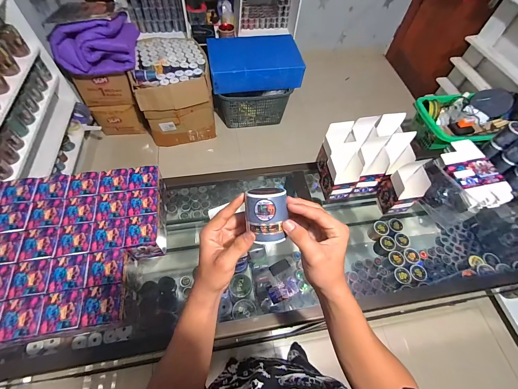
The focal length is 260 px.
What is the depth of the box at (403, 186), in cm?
69.8
